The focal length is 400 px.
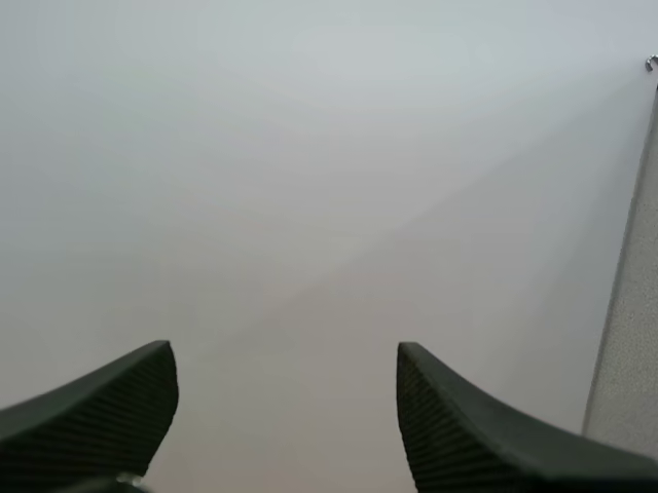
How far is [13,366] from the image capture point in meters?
0.466

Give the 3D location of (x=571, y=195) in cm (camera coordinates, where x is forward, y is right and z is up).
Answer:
(48.1, 29.2, 6.7)

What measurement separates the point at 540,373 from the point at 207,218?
1.544 feet

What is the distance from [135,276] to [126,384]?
1.337 ft

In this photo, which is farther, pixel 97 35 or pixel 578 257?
pixel 578 257

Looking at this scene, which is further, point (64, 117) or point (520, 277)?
point (520, 277)

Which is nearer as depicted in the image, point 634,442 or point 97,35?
point 97,35

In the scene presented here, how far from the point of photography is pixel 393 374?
1.669 feet

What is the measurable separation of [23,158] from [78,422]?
466mm

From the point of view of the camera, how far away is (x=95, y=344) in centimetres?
46.9

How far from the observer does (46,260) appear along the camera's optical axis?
444mm

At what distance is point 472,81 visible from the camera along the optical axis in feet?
1.455

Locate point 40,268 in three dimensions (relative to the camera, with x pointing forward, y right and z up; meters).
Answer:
(0.445, -0.328, -0.020)

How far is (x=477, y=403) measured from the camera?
0.250 feet

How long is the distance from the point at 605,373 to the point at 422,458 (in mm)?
563

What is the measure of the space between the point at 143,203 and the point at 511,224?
42.9 centimetres

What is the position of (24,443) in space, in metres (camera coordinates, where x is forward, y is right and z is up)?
(0.062, -0.048, -0.030)

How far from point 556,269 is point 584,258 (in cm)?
3.8

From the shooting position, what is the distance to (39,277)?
44.7cm

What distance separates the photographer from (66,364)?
471 millimetres

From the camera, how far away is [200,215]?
448 mm
